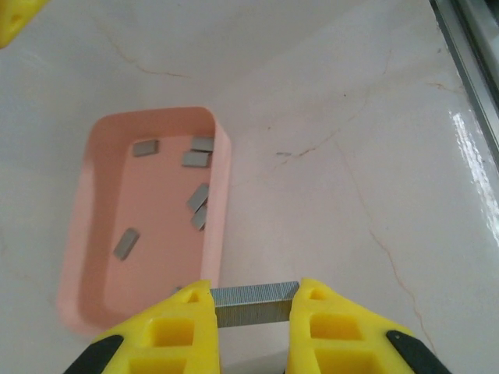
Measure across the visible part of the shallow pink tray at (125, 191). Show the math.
Real span ≈ 13.0 cm
Edges: (73, 213), (223, 229)
Span in the image = sqrt((223 - 73)^2 + (229 - 213)^2) = 151 px
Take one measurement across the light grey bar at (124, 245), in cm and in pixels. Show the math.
Real span ≈ 2.9 cm
Edges: (117, 257), (134, 230)
Span in the image = sqrt((134 - 117)^2 + (257 - 230)^2) = 32 px
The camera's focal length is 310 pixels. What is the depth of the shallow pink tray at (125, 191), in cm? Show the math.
Distance = focal length * real span / span in the image = 310 * 13.0 / 151 = 26.7 cm
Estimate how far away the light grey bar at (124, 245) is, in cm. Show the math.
Distance = focal length * real span / span in the image = 310 * 2.9 / 32 = 28.1 cm
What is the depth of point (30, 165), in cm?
35.9
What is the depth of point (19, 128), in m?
0.381
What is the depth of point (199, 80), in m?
0.298
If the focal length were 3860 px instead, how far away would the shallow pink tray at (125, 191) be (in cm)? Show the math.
Distance = focal length * real span / span in the image = 3860 * 13.0 / 151 = 332.3 cm
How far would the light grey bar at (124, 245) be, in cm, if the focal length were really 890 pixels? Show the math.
Distance = focal length * real span / span in the image = 890 * 2.9 / 32 = 80.7 cm
